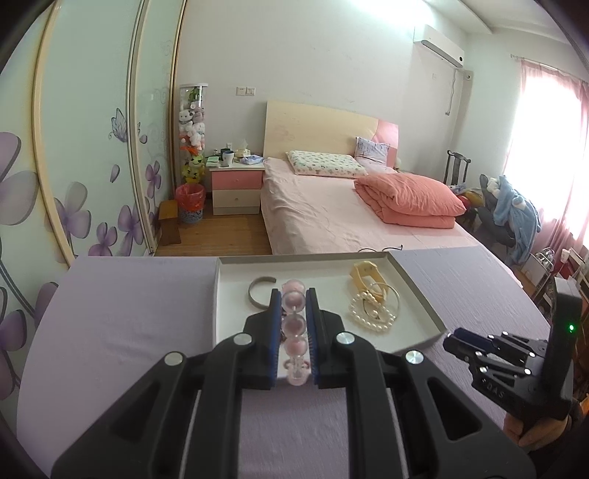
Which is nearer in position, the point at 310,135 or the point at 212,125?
the point at 212,125

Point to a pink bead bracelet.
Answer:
(294,324)

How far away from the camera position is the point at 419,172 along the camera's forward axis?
2654 millimetres

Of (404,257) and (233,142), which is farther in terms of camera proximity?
(233,142)

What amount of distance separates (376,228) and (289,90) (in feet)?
5.10

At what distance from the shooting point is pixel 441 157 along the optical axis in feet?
8.53

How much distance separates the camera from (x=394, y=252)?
496mm

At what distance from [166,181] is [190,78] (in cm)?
99.2

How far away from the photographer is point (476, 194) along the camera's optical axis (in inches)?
70.90

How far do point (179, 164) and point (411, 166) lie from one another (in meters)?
2.73

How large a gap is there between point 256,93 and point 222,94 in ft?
1.05

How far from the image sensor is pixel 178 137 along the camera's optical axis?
5.590 feet

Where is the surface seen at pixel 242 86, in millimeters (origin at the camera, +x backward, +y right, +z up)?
(-1688, -468, 1405)

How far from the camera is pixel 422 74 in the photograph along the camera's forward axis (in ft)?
6.12

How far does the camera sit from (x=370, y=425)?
4.0cm

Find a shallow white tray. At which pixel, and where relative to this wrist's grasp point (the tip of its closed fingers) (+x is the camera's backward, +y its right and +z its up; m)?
[232,324], offset (-0.160, -0.085, -0.081)

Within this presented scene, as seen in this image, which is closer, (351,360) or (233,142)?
(351,360)

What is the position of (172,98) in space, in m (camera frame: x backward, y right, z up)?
(-1.525, -1.093, 1.272)

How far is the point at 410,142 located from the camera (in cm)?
237.0
